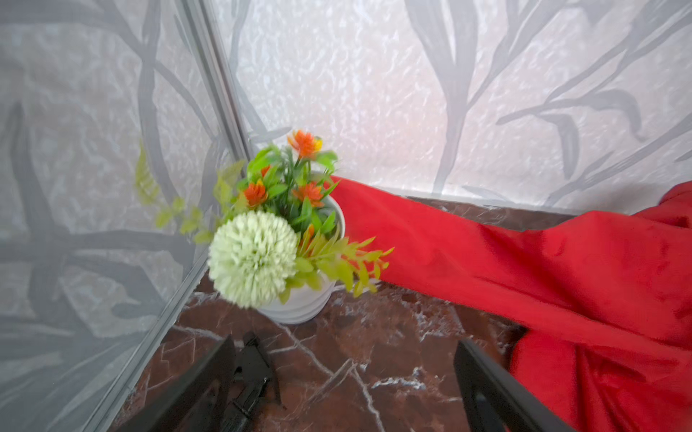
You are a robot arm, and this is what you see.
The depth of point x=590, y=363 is 25.5 cm.
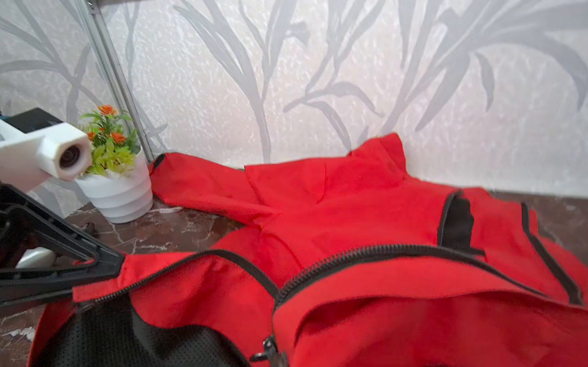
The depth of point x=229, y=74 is 65.7 cm.
